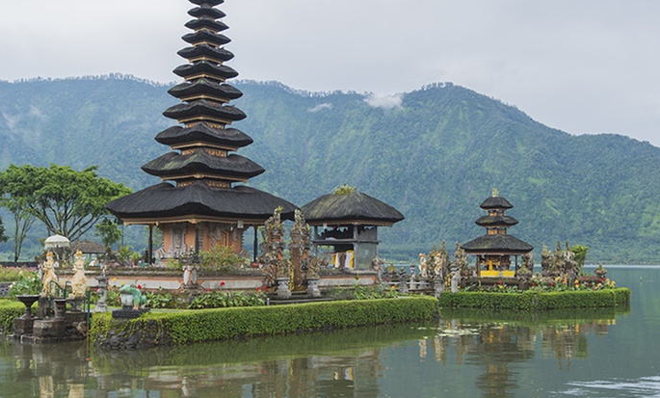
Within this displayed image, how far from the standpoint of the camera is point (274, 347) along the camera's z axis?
24.9 meters

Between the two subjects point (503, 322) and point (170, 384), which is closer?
point (170, 384)

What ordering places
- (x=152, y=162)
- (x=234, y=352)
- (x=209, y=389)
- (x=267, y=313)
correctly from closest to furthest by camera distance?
(x=209, y=389), (x=234, y=352), (x=267, y=313), (x=152, y=162)

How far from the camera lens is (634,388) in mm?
17514

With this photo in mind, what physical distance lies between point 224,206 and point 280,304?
6115mm

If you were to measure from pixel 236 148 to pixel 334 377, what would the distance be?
24.4 meters

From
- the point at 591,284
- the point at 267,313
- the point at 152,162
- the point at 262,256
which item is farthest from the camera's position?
the point at 591,284

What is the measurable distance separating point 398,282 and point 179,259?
682 inches

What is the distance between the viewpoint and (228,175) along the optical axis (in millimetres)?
38554

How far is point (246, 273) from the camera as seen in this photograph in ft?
104

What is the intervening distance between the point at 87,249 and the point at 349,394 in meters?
51.8

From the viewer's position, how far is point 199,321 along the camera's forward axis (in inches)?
1013

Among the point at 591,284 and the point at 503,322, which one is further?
the point at 591,284

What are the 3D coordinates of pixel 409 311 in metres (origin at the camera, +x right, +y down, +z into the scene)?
(3.73, 5.26, 35.58)

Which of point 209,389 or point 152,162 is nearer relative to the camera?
point 209,389

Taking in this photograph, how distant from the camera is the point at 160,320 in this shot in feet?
81.0

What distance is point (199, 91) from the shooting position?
40131mm

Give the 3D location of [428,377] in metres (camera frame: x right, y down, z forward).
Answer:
(2.46, 4.46, 19.05)

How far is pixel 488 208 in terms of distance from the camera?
56122 mm

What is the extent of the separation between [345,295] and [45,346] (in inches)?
582

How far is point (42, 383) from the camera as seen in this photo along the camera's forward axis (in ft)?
59.0

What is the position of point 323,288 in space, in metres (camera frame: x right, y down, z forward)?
(-0.31, 4.19, 35.80)

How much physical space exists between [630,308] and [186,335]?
99.9 feet
